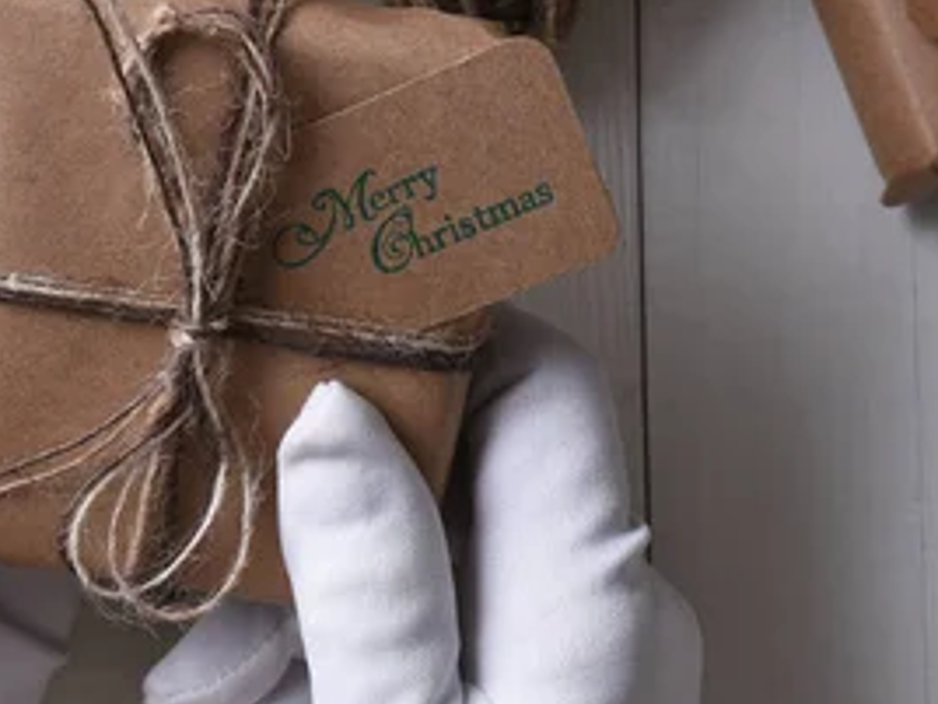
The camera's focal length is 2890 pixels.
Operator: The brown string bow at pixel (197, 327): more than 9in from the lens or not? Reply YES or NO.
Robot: YES
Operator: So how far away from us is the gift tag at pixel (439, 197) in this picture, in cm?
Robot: 58.9cm
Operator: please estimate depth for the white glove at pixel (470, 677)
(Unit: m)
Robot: 0.651m
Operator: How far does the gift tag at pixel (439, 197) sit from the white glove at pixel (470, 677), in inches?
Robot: 4.6in
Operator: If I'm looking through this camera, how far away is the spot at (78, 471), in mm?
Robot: 599mm
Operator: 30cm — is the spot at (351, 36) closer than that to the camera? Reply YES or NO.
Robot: NO
